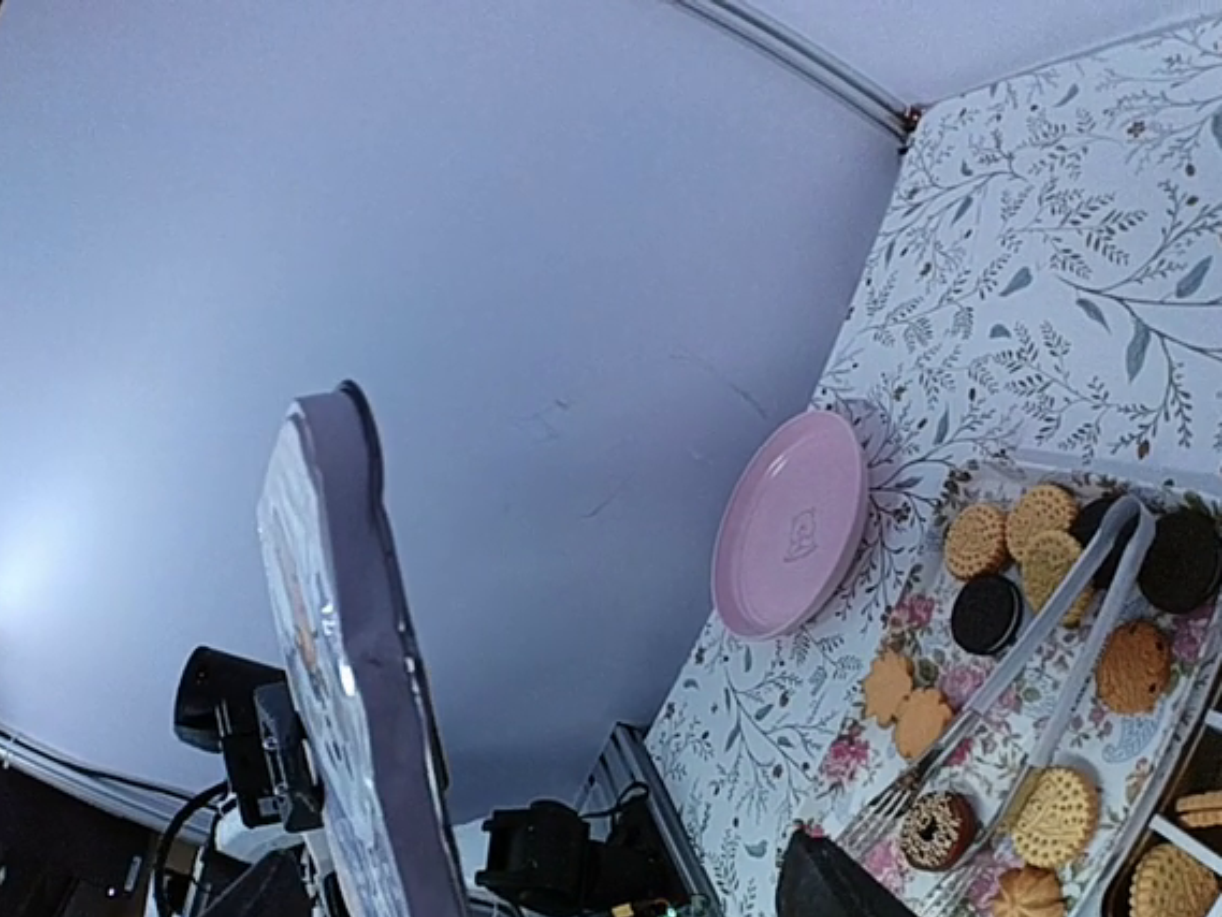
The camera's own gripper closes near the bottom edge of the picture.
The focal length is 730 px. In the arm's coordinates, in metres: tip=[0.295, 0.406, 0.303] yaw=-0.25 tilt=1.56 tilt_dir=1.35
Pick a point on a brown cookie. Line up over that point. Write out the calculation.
Brown cookie: at (1132, 664)
Spot straight below the gripper: below the image
Error right in the image ≈ 0.034 m
Error up in the image ≈ 0.130 m
Image right, in the arm's axes = (cos(yaw), sin(yaw)) = (cos(-0.25), sin(-0.25)) = (0.969, -0.247)
Image up, in the arm's axes = (-sin(yaw), cos(yaw)) = (0.247, 0.969)
Move = error right × image right + error up × image up = 0.034 × (0.969, -0.247) + 0.130 × (0.247, 0.969) = (0.065, 0.118) m
Target = tip + move = (0.295, 0.406) + (0.065, 0.118) = (0.360, 0.524) m
Distance to move = √(0.065² + 0.118²) = 0.135 m
Already lined up (within 0.02 m)? 0.135 ≥ 0.02, so no
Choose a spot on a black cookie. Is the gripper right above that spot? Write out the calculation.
Black cookie: at (986, 617)
Spot straight below the gripper: below the image
Error right in the image ≈ -0.006 m
Error up in the image ≈ 0.221 m
Image right, in the arm's axes = (cos(yaw), sin(yaw)) = (cos(-0.25), sin(-0.25)) = (0.969, -0.247)
Image up, in the arm's axes = (-sin(yaw), cos(yaw)) = (0.247, 0.969)
Move = error right × image right + error up × image up = -0.006 × (0.969, -0.247) + 0.221 × (0.247, 0.969) = (0.049, 0.216) m
Target = tip + move = (0.295, 0.406) + (0.049, 0.216) = (0.344, 0.622) m
Distance to move = √(0.049² + 0.216²) = 0.221 m
Lined up (within 0.02 m)? 0.221 ≥ 0.02, so no
